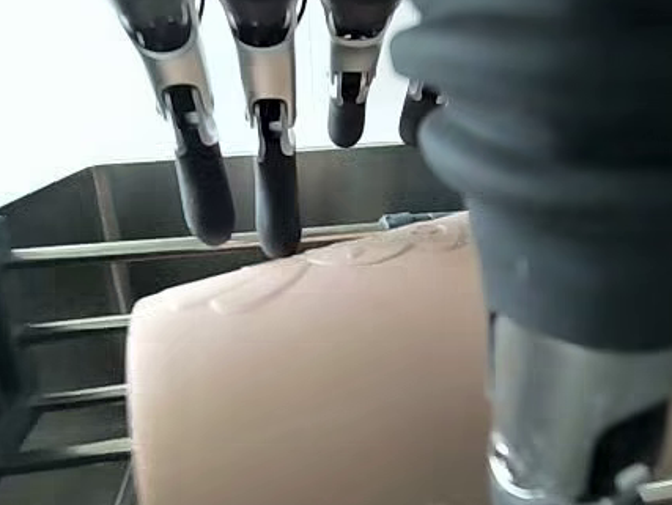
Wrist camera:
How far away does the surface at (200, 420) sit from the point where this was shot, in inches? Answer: Roughly 4.2 in from the viewpoint.
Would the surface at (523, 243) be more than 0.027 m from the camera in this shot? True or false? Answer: true
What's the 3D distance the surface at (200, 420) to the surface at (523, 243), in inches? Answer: That's roughly 3.0 in.
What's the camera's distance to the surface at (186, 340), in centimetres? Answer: Roughly 11.6 cm.
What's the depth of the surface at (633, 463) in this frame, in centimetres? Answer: Estimated at 7.6 cm.
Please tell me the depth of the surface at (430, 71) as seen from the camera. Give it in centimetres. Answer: The depth is 6.4 cm.
